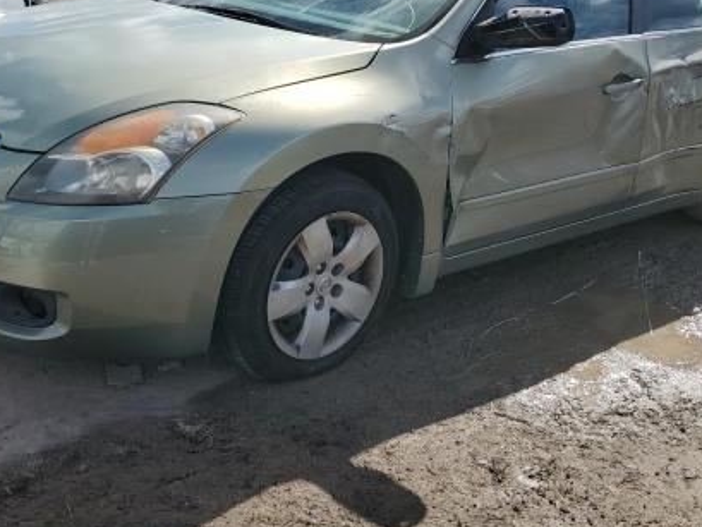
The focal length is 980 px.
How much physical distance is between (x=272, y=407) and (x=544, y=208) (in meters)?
1.52

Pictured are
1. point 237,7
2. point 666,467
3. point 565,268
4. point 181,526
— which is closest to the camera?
point 181,526

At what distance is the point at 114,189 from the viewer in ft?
9.39

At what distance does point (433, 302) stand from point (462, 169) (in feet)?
2.74

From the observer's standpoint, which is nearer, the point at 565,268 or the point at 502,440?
the point at 502,440

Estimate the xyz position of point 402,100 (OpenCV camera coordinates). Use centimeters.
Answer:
(18, -57, 340)

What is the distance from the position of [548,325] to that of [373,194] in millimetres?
1218

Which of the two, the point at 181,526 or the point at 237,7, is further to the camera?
the point at 237,7

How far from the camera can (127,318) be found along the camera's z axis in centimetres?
297

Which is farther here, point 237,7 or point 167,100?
point 237,7

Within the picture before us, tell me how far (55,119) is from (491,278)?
92.7 inches

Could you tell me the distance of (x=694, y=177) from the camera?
506 centimetres

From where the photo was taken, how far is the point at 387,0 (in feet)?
12.4

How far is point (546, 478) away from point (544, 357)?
0.87 metres

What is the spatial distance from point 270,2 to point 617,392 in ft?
6.78

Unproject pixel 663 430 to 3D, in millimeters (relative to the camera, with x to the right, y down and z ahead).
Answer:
(1102, 586, 3494)

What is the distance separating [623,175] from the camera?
14.6ft

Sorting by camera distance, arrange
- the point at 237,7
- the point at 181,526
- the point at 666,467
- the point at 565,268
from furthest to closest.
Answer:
the point at 565,268 > the point at 237,7 > the point at 666,467 > the point at 181,526

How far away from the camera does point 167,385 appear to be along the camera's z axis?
338cm

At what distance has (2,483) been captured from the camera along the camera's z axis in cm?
279

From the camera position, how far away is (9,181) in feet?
9.44

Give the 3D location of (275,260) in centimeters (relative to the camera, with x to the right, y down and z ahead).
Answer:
(-24, -1, 315)

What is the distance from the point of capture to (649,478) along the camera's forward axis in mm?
3188
